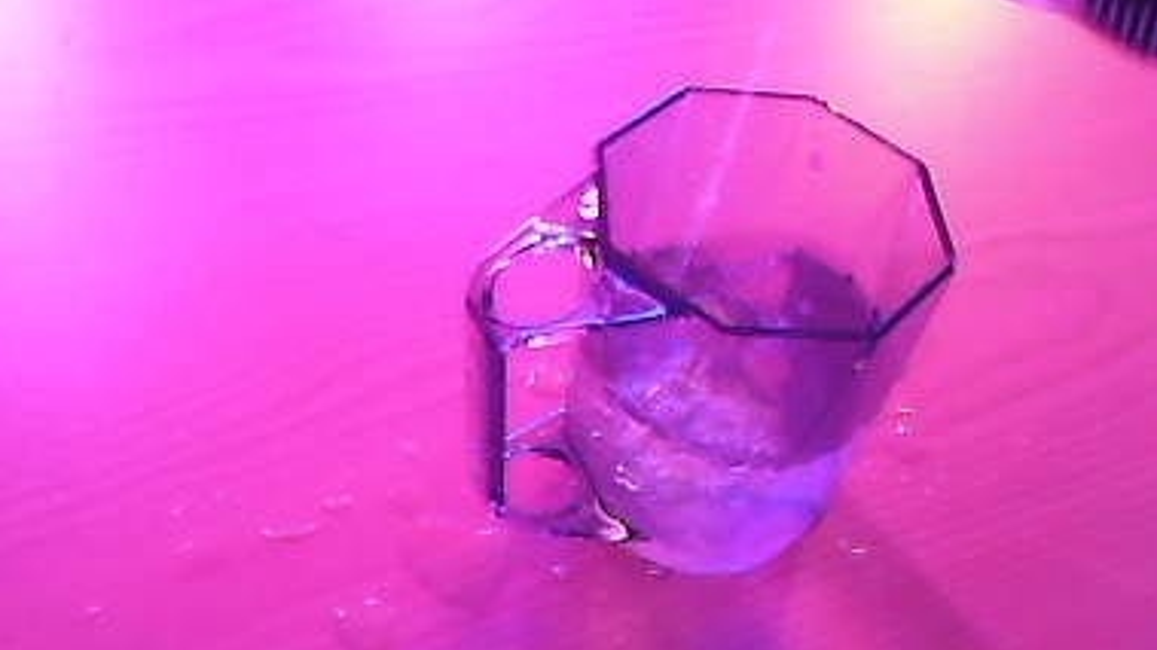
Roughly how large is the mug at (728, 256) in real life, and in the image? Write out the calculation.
True size ≈ 12.1 cm
Edge pixels: (568, 536), (817, 102)
Size in pixels = √((817 − 568)² + (536 − 102)²) = 500 px
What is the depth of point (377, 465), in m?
0.363
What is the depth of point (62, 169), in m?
0.430
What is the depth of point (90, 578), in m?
0.330
